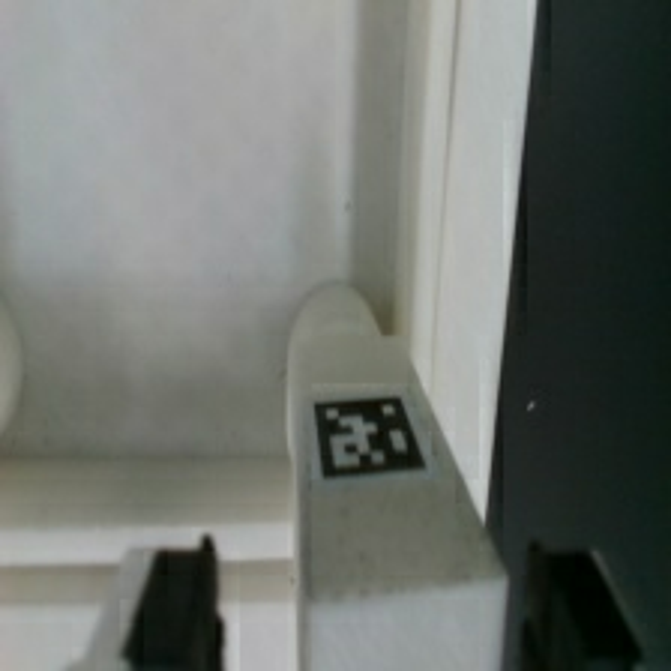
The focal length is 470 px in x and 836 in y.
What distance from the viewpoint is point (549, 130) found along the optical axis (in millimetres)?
158

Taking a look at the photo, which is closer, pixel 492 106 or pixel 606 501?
pixel 492 106

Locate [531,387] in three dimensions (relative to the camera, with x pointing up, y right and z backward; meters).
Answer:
(-0.012, 0.070, -0.173)

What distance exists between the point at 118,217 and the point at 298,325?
0.056 meters

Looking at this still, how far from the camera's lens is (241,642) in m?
0.142

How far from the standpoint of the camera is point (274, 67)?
14.0 centimetres

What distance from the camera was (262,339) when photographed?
0.503ft

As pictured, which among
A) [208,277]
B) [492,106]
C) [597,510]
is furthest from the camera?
[597,510]

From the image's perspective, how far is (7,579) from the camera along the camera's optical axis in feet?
0.445

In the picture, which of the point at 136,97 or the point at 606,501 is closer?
the point at 136,97

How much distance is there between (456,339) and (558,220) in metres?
0.056

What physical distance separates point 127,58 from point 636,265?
0.174 metres

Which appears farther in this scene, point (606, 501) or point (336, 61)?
point (606, 501)

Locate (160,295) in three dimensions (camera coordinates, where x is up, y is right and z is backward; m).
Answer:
(0.006, -0.056, -0.147)

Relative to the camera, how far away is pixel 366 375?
4.50 inches

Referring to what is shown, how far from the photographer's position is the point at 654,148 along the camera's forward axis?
165 millimetres

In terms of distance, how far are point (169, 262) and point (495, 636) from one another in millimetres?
112

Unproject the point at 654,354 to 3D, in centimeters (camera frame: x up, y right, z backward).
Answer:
(-0.5, 11.8, -17.8)

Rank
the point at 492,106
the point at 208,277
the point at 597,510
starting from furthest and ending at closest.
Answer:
the point at 597,510 → the point at 208,277 → the point at 492,106

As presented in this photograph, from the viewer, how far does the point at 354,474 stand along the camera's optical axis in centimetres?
8.8

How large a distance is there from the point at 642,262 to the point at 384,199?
9.8cm

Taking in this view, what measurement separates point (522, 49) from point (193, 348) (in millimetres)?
108

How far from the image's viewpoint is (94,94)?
0.445 feet
